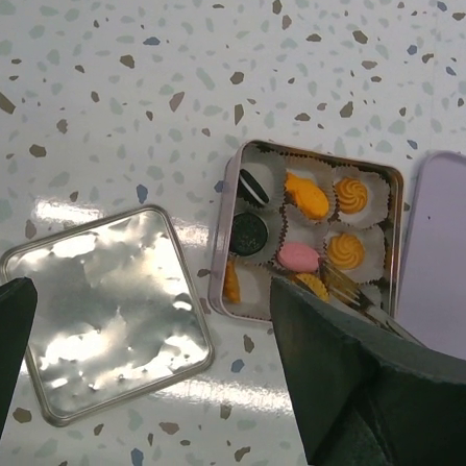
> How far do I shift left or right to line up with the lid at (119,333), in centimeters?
Left: 4.8 cm
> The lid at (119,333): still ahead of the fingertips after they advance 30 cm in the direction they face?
No
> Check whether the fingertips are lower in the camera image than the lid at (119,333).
No
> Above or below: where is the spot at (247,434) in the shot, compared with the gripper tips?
Below
